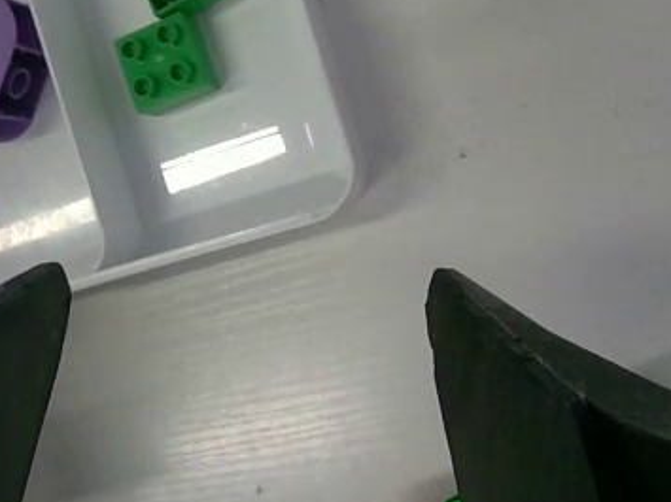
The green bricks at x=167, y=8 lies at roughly 27.9cm from the camera.
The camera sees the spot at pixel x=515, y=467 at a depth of 9.9cm.
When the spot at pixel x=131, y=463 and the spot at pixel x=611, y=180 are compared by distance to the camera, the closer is the spot at pixel x=611, y=180.
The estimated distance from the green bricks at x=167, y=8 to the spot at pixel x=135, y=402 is 17.0cm.
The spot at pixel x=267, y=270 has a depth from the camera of 31.0cm.
